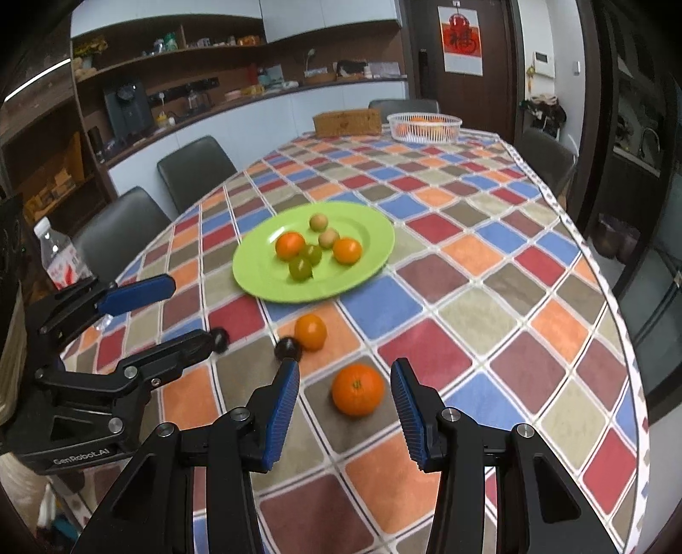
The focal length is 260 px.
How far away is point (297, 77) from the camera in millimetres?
1678

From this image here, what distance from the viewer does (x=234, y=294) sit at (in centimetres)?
31.4

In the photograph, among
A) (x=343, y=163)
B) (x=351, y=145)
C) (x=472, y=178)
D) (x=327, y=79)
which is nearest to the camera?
(x=472, y=178)

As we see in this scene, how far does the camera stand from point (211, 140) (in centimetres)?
100.3

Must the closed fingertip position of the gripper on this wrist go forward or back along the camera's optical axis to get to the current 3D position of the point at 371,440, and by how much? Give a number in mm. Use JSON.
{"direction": "forward", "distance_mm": 49}

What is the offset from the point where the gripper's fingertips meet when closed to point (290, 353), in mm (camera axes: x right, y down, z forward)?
(-49, 16, 91)

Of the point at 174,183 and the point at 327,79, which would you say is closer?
the point at 174,183

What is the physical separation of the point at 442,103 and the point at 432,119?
1.45 m

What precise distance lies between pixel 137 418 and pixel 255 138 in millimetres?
1724

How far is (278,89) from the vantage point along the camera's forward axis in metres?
1.63

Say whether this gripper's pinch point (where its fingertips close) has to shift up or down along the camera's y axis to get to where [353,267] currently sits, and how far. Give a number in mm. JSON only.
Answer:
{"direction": "up", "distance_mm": 66}

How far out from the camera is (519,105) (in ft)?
4.37

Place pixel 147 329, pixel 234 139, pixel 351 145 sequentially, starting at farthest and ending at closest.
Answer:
pixel 234 139
pixel 351 145
pixel 147 329

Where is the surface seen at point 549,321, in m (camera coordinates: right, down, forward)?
(0.223, 0.031, 0.222)

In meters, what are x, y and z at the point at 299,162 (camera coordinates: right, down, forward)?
(-0.130, -0.377, 0.684)

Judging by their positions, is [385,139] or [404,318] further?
[385,139]

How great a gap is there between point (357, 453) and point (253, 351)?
143 millimetres

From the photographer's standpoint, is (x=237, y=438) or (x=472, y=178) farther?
(x=472, y=178)

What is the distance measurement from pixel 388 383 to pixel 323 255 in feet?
0.62

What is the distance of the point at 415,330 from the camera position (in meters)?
0.24

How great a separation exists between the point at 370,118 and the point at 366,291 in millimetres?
823

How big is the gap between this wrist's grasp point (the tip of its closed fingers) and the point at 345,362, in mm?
105

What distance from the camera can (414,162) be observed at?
0.58 metres

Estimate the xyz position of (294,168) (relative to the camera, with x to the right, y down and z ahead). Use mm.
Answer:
(-137, -336, 645)

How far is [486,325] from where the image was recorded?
0.772 ft

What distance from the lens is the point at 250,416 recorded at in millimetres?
76

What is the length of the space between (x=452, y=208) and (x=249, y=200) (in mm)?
415
